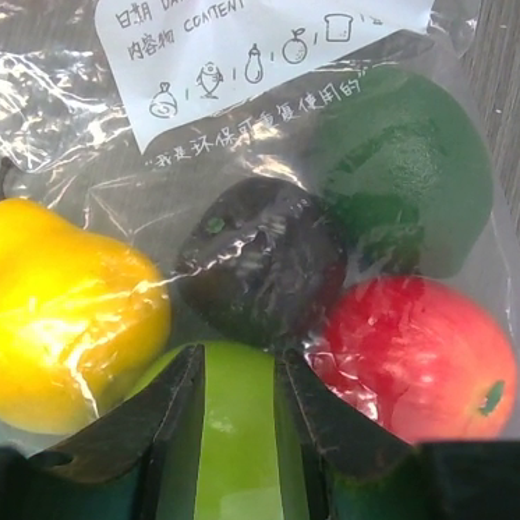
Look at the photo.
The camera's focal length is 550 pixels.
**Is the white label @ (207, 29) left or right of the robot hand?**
left

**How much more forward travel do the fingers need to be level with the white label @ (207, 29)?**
about 115 mm

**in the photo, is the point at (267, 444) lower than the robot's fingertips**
yes

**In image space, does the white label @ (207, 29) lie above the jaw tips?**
yes

